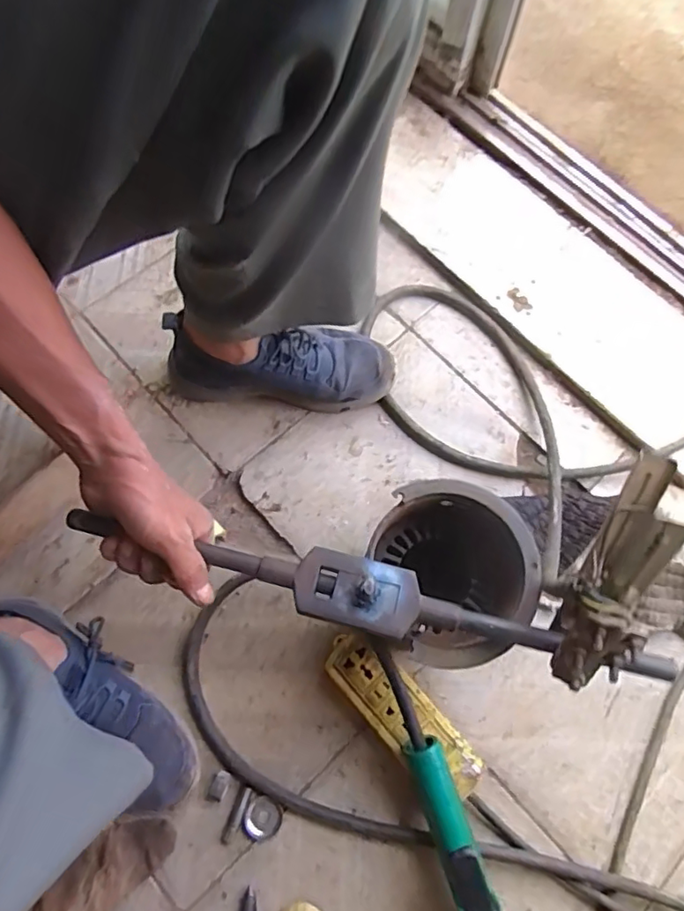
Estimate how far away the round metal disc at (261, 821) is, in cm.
53.7
